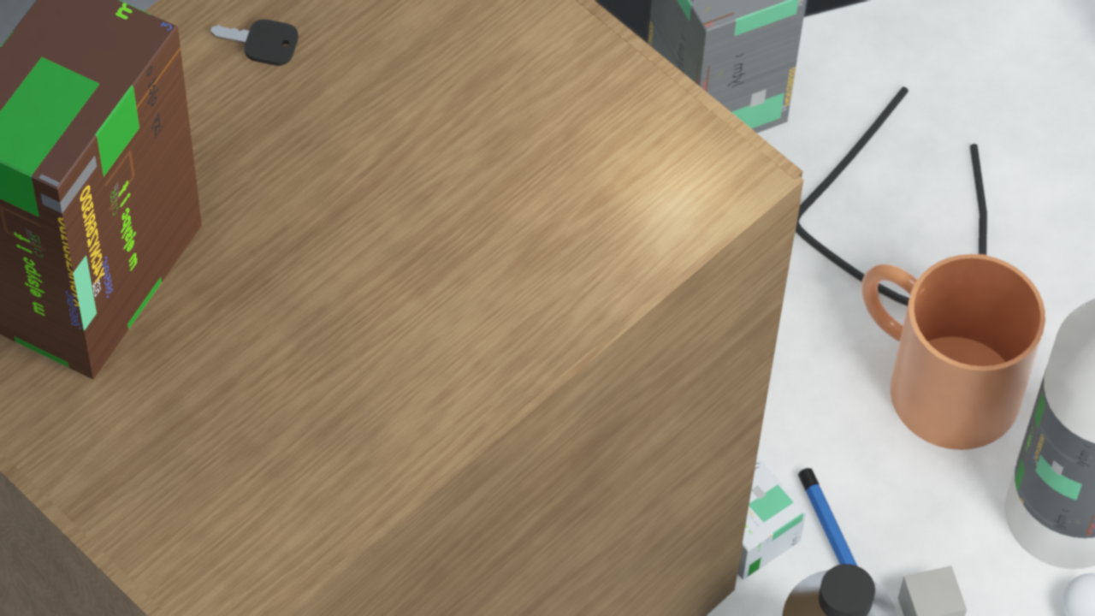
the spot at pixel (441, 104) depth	155 cm
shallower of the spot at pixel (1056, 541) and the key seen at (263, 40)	the key seen at (263, 40)
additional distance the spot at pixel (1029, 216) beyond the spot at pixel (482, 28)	47 cm
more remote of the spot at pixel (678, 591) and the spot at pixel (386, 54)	the spot at pixel (678, 591)
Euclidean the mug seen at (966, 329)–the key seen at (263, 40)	60 cm
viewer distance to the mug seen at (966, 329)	198 cm
